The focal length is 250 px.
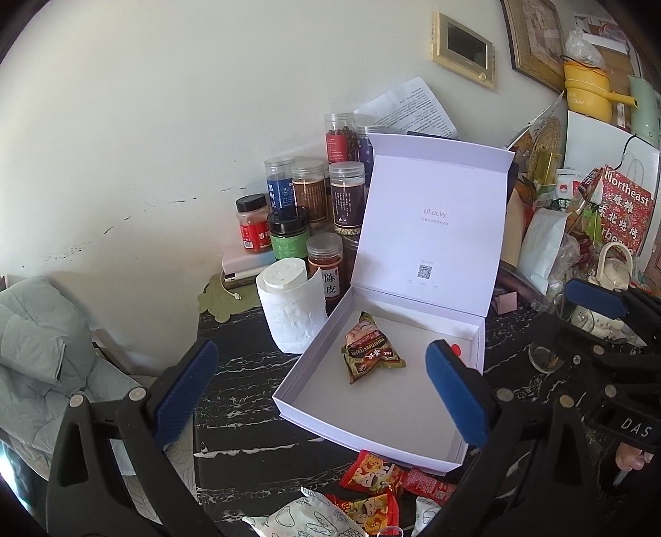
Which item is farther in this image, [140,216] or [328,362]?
[140,216]

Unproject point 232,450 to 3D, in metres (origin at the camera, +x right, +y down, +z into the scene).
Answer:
(-0.114, 0.235, 0.244)

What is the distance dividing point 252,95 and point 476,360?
0.578 meters

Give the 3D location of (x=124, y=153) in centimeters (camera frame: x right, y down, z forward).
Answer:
(-40.7, -22.9, 36.5)

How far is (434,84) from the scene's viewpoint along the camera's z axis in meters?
0.442

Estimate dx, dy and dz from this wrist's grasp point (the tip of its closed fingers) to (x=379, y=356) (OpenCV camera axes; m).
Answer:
(0.077, 0.089, 0.190)

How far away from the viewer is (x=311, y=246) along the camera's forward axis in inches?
15.83

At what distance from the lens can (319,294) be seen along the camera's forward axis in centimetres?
34.2

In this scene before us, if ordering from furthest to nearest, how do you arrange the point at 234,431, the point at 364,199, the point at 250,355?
the point at 364,199, the point at 250,355, the point at 234,431

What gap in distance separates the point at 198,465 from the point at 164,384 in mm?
285

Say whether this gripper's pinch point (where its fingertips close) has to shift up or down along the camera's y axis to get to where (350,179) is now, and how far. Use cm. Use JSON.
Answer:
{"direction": "up", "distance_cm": 16.9}

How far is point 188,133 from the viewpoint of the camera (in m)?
0.394

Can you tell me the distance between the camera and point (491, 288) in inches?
12.25

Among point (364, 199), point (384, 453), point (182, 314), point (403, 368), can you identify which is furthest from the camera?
point (182, 314)

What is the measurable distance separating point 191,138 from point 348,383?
0.507 metres

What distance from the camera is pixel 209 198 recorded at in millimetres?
472

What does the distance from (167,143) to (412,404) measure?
1.985ft

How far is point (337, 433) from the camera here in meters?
0.229

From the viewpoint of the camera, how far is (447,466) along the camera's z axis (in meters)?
0.172

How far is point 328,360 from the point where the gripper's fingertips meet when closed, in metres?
0.247

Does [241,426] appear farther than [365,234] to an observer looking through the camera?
No

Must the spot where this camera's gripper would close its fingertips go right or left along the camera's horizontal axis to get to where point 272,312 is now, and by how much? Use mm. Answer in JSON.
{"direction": "left", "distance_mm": 66}

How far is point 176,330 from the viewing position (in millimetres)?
609

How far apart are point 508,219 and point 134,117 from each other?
776 mm

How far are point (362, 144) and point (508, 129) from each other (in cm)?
55.2

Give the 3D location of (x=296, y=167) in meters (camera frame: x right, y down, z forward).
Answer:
(-0.044, -0.167, 0.413)

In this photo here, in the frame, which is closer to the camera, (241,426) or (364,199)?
(241,426)
